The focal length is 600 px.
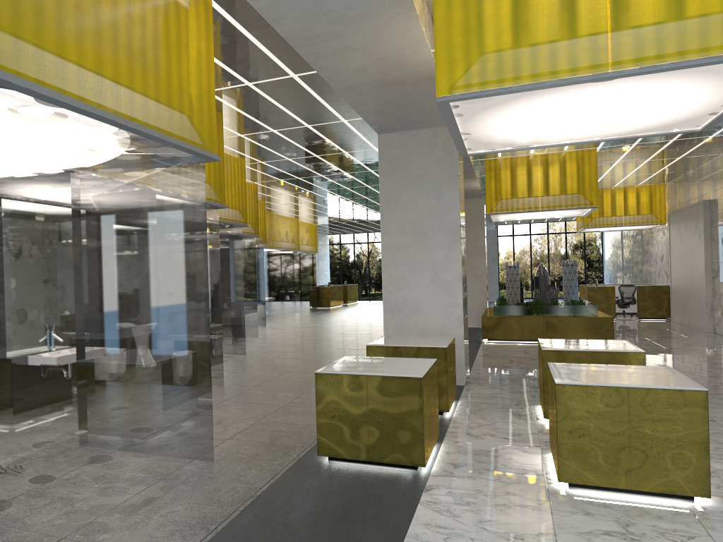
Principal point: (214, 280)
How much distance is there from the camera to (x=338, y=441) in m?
7.40

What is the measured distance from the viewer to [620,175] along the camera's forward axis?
23.4 metres

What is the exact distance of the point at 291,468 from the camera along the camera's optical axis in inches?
290

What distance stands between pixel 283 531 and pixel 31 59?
4622 mm

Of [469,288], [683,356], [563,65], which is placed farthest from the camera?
[469,288]

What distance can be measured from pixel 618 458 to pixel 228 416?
564cm

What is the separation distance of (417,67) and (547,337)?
13477 mm

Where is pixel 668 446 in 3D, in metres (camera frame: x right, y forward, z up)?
(4.46, 5.94, -1.64)

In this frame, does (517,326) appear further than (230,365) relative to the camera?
Yes

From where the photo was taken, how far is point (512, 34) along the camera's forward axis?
19.5ft

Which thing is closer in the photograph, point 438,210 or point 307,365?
point 438,210

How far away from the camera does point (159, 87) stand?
6.49 meters

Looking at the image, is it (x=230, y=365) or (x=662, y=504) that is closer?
(x=662, y=504)

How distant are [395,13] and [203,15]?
2.30 m

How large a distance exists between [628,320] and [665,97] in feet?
78.6

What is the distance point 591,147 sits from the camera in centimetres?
1774

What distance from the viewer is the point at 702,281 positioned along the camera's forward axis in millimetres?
21059

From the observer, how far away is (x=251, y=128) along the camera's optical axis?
1435 cm

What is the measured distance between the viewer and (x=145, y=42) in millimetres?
6255

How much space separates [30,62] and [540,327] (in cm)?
1874

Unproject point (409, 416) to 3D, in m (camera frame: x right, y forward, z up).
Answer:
(2.26, 7.03, -1.59)

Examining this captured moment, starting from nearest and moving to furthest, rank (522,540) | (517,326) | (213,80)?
(522,540), (213,80), (517,326)

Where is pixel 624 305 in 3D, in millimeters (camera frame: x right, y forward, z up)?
(18953, 27901, -1161)
